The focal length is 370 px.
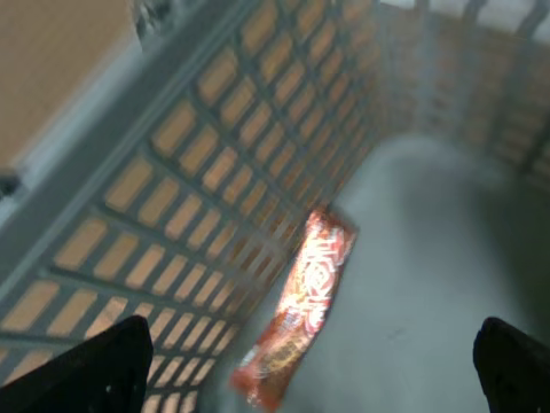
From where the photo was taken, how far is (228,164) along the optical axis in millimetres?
239

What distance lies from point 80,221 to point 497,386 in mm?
182

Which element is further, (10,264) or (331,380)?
(331,380)

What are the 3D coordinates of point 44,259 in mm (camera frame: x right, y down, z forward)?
(-107, 25, 182)

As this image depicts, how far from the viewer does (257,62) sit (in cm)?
21.3

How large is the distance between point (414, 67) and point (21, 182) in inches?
10.34

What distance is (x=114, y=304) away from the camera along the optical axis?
0.230 m

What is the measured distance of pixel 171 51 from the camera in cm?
17.8

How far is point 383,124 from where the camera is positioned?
339mm

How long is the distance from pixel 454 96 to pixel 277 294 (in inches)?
9.02

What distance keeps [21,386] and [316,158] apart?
0.256 metres

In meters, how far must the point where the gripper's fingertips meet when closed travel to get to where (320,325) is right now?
0.238

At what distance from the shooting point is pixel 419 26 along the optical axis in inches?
9.77

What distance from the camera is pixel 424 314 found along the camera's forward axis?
1.000ft

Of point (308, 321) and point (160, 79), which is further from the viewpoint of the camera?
point (308, 321)

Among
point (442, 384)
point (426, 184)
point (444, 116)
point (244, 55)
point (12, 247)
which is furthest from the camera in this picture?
point (426, 184)

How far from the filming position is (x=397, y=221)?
33.7 centimetres

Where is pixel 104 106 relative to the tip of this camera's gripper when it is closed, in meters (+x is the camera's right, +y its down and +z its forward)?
(-0.082, -0.078, 0.075)

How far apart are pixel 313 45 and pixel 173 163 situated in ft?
0.375

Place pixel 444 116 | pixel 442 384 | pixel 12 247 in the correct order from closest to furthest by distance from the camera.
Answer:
pixel 12 247 < pixel 442 384 < pixel 444 116

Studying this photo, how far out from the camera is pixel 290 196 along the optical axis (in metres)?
0.302

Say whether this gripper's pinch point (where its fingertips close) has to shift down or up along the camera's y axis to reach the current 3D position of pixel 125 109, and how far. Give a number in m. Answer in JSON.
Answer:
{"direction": "up", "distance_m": 0.078}

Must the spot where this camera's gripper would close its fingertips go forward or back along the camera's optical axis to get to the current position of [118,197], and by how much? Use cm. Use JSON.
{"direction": "forward", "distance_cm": 10.2}

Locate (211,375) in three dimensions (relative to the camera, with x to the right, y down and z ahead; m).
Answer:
(-0.058, 0.157, 0.351)

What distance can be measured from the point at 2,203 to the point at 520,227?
347 millimetres

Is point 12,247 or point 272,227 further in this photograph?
point 272,227

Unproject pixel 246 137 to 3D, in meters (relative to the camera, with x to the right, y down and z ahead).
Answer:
(-0.017, -0.044, 0.238)
